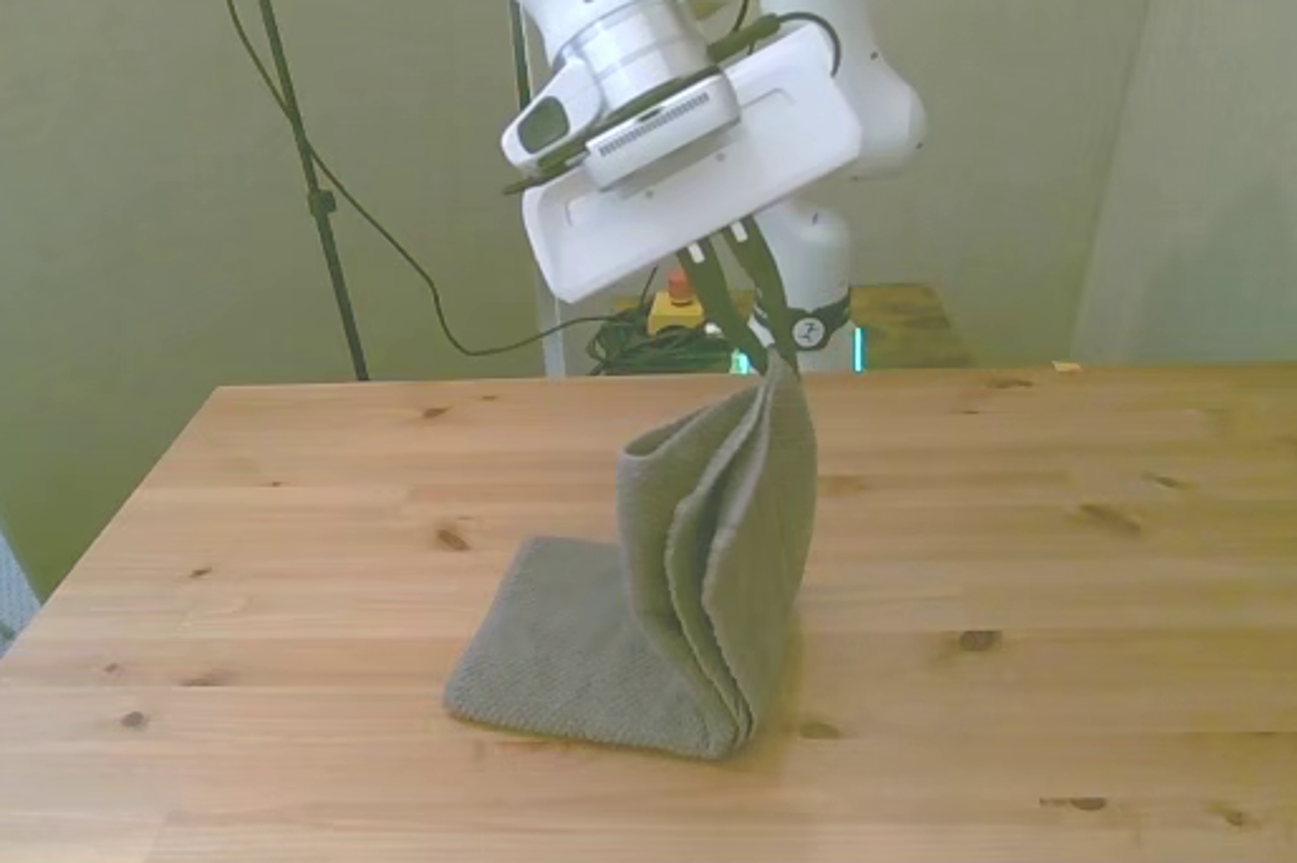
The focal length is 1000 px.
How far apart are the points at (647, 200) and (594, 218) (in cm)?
3.3
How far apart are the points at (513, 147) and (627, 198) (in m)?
0.070
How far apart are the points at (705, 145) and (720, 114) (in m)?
0.018
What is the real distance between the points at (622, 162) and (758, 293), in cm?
10.9
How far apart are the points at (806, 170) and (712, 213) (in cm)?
5.7
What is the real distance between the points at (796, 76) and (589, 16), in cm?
11.7
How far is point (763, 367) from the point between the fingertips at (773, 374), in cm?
1.3
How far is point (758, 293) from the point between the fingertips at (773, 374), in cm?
5.0
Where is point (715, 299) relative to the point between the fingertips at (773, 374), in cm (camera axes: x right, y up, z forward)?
-3.6, 4.3, -1.4
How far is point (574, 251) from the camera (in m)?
0.582
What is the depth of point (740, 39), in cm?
56.1
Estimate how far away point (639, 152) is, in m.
0.570
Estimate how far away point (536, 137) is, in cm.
55.9
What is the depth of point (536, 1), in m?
0.553
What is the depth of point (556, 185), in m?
0.575
